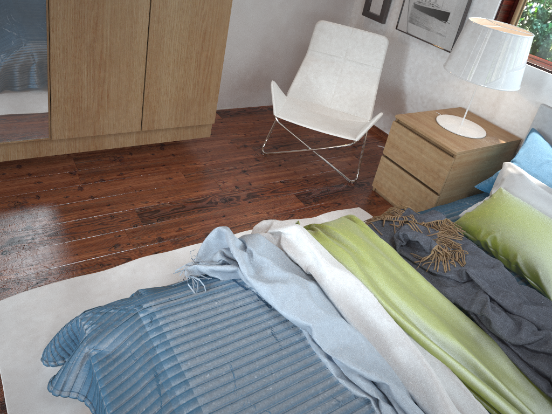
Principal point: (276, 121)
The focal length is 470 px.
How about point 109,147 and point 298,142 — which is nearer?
point 109,147

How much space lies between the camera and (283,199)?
2.61 meters

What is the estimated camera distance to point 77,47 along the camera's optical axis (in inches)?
84.5

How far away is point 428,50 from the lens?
3.18m

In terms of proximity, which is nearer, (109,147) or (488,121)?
(109,147)

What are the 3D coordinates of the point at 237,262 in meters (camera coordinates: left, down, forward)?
(0.13, 0.49, 1.64)

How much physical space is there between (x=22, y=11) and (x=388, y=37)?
7.92 feet

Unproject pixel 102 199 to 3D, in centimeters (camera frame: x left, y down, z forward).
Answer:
(85, 38, 231)

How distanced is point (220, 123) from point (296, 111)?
624 mm

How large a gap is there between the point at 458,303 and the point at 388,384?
1.60 ft

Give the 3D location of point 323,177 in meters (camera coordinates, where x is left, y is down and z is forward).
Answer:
(-0.29, 0.34, 2.90)

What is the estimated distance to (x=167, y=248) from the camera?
209cm

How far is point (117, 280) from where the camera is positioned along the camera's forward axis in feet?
6.09

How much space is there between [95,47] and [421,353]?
1822 mm

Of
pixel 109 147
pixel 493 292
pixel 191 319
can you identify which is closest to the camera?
pixel 191 319

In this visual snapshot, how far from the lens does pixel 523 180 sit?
2.21 meters

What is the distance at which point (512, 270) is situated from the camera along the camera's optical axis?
1896mm

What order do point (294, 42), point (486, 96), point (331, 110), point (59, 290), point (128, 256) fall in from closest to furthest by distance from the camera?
1. point (59, 290)
2. point (128, 256)
3. point (486, 96)
4. point (331, 110)
5. point (294, 42)

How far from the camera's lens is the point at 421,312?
1505 mm

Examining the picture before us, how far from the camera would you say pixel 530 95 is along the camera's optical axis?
8.67 ft

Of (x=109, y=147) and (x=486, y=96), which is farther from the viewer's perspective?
(x=486, y=96)

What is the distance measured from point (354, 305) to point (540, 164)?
1388 mm

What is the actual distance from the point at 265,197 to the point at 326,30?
1252 millimetres
